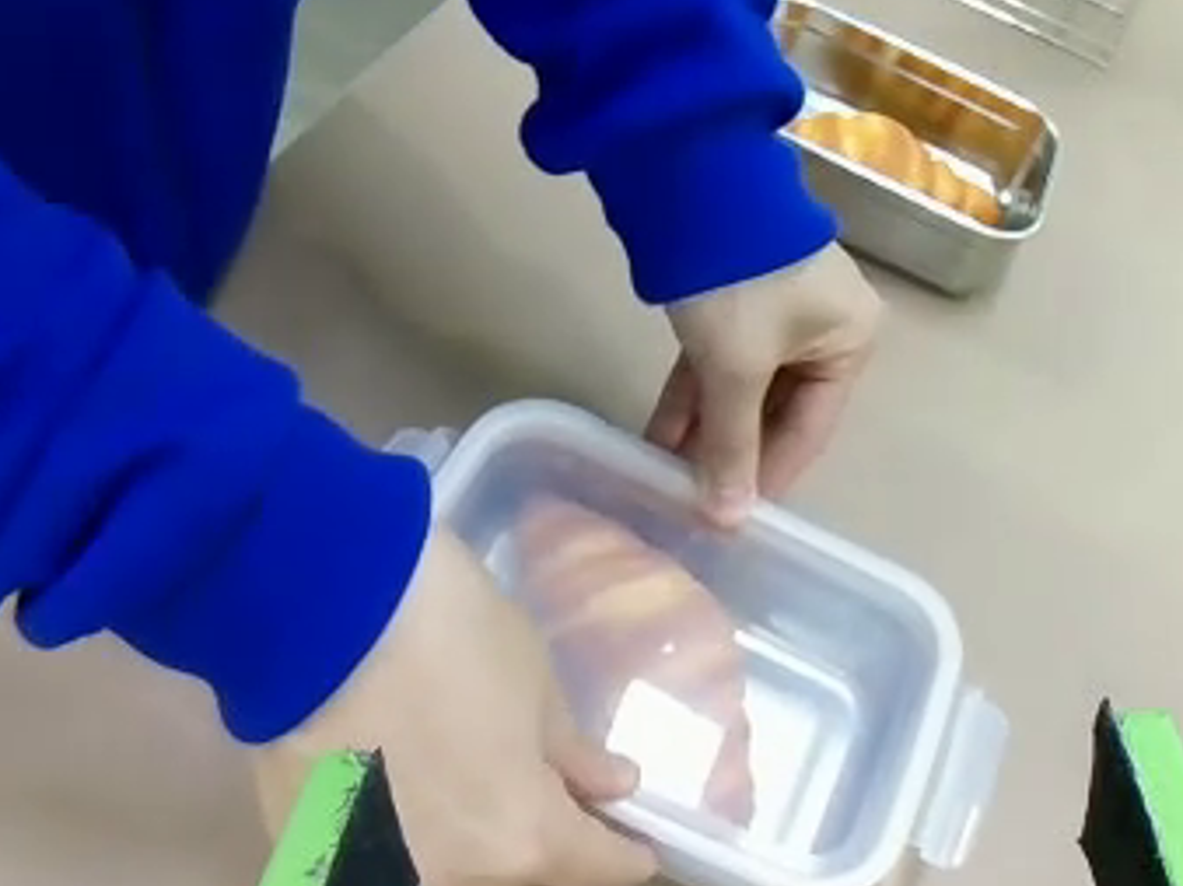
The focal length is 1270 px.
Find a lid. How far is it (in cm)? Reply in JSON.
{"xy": [768, 667], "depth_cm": 48.3}
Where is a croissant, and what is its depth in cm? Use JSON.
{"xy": [628, 618], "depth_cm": 43.7}
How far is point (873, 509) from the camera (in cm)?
54.6
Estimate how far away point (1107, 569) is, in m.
0.56
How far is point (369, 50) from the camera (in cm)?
207.6
